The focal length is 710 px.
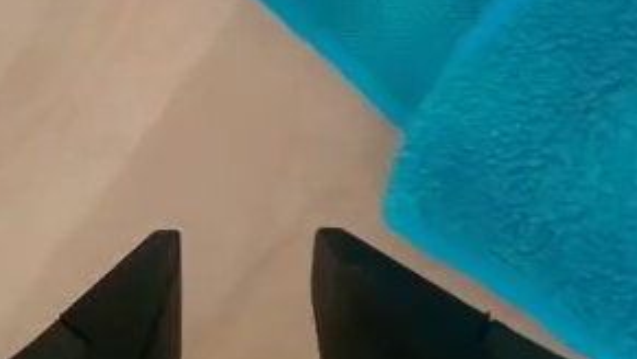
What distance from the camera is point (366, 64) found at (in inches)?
6.55

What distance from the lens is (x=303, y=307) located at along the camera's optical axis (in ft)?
0.586

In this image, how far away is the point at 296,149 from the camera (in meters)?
0.176

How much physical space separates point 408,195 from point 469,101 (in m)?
0.023

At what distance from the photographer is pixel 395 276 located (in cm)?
8.9

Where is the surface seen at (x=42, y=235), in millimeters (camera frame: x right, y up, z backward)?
(-83, -17, -203)

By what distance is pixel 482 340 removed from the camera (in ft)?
0.243

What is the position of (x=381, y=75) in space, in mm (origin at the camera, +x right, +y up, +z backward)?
(13, 24, -166)

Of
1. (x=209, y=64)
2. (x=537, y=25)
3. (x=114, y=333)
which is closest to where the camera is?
(x=114, y=333)

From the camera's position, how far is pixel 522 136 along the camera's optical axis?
153 millimetres

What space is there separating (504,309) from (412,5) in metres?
0.068

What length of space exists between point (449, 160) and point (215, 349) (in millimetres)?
79

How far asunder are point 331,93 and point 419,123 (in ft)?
0.080

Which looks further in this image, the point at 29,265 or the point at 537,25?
the point at 29,265

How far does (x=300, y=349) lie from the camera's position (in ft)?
0.590

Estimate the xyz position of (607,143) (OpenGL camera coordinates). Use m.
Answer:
(0.054, 0.007, -0.149)

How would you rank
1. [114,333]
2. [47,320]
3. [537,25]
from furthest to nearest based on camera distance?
1. [47,320]
2. [537,25]
3. [114,333]

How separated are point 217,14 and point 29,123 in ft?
0.229

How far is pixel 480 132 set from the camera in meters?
0.155

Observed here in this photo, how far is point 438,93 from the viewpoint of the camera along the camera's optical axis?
15.6cm

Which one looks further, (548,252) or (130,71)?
(130,71)

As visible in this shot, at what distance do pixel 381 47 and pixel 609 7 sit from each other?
4.4 centimetres

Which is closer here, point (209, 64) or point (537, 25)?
point (537, 25)
